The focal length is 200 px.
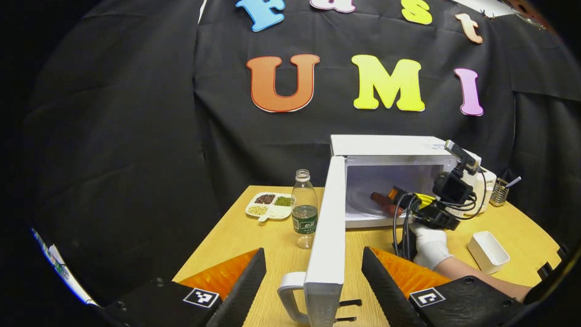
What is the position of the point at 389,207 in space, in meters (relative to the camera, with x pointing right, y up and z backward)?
(0.262, -0.136, -0.469)

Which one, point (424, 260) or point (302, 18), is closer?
point (424, 260)

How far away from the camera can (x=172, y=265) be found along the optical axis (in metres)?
0.66

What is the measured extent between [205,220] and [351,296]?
770 millimetres

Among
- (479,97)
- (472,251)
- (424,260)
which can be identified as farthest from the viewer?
(479,97)

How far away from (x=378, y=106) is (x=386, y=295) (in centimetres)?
84.1

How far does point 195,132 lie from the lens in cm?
78.5

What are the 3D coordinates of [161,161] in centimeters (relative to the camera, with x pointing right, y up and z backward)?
(-50.9, 1.2, -65.3)

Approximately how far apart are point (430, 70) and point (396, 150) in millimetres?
670

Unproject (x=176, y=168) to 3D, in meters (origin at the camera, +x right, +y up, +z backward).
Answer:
(-0.472, -0.019, -0.719)

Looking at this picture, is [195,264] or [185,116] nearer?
[195,264]

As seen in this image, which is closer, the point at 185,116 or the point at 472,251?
the point at 472,251

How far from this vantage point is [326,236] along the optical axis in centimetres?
16.1

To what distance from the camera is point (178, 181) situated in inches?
28.67

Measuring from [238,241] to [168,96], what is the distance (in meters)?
0.66

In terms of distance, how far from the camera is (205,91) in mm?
768

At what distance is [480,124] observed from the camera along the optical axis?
0.65 meters

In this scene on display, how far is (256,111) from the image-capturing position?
2.605ft

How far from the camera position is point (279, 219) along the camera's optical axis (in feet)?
1.87

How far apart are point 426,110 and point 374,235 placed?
2.293 feet

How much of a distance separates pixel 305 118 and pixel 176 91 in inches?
22.28

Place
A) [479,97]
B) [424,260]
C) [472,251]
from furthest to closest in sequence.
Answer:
[479,97] > [472,251] > [424,260]

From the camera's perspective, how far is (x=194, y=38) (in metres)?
0.66
